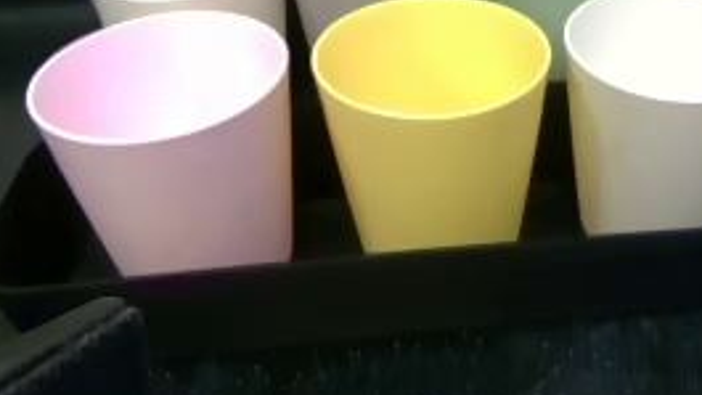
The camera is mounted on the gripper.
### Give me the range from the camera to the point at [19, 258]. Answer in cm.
30.5 centimeters

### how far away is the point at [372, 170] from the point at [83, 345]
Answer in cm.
17.7 centimeters

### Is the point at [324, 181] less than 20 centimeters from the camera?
No

